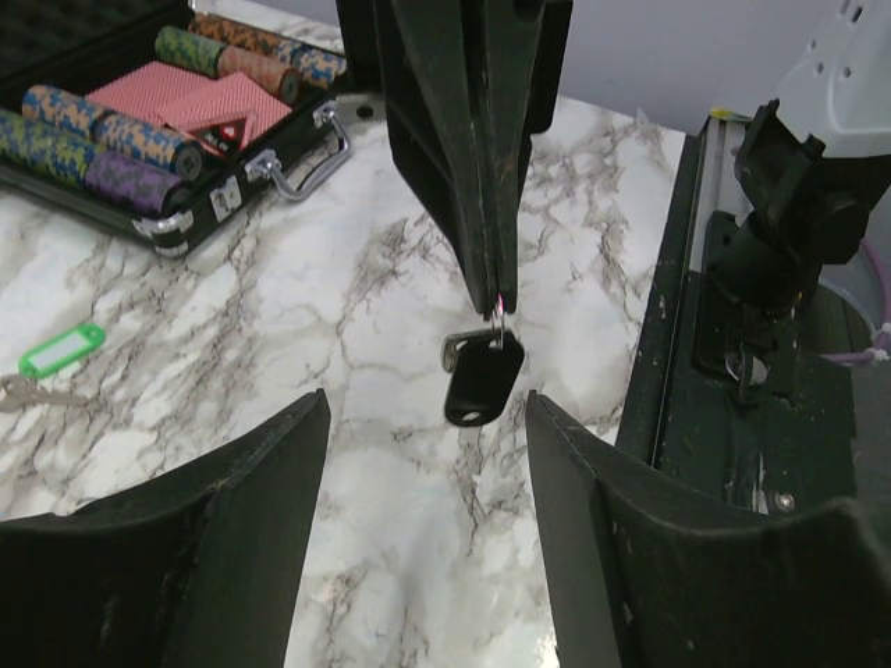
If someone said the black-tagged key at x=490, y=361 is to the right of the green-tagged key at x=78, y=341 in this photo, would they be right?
yes
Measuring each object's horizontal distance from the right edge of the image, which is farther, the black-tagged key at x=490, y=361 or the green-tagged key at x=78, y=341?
the green-tagged key
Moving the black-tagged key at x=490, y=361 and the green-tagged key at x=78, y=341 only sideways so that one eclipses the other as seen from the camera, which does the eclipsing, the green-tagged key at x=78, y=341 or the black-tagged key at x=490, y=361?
the black-tagged key
